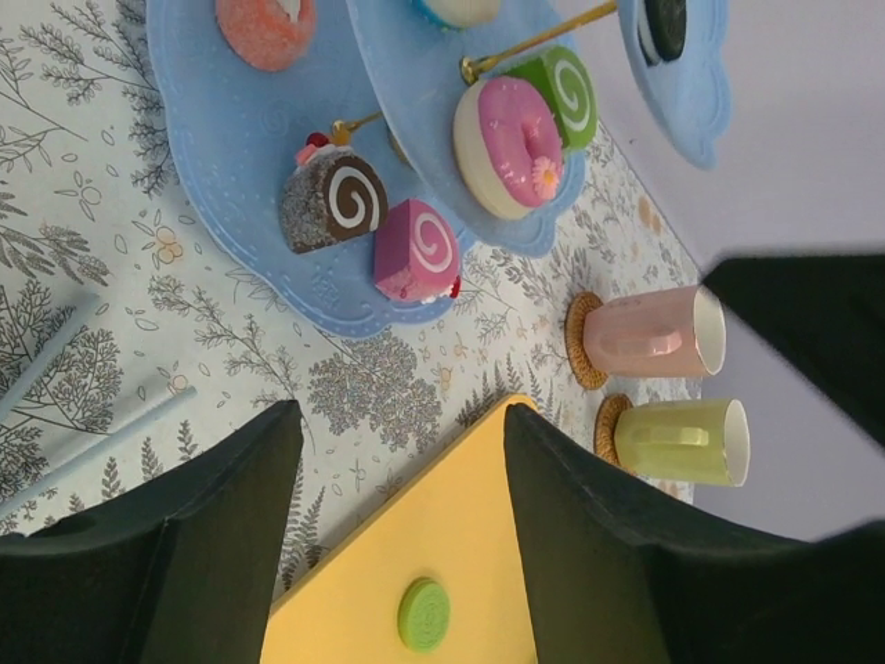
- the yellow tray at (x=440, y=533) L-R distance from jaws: 2cm to the right
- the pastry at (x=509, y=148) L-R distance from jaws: 5cm to the right
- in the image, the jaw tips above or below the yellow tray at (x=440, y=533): above
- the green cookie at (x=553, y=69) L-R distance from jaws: 8cm to the right
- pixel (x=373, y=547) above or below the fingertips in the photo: below
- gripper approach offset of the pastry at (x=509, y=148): 16cm
